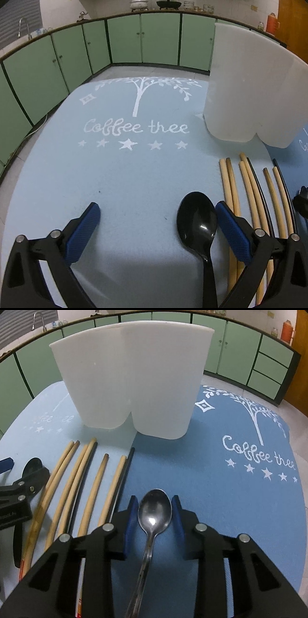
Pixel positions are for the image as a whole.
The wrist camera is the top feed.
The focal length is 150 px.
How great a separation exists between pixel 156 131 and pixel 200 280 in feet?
0.50

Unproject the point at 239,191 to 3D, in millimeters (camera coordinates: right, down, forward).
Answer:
(80, 35, 117)

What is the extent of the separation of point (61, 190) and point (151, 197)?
8.9 cm

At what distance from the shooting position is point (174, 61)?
1.47 meters

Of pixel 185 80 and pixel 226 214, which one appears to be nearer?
pixel 226 214

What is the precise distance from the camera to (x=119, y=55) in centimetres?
158.2

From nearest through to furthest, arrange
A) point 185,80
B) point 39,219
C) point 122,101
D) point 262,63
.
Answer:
point 262,63
point 39,219
point 122,101
point 185,80

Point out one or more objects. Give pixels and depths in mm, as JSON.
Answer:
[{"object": "pale blue mat", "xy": [122, 178], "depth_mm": 128}, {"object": "black spoon", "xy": [197, 220], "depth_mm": 91}]

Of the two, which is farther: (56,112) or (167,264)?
(56,112)

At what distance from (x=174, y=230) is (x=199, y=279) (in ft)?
0.15

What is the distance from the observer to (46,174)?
0.13 metres

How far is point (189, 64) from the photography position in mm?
1437

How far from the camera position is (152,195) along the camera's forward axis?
118 millimetres

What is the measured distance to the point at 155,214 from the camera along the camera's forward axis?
0.11 metres

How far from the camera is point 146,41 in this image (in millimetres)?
1349

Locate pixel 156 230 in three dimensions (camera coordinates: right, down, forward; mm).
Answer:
(2, 58, 100)

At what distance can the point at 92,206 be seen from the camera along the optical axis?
10.0 centimetres

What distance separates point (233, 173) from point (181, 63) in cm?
175.2
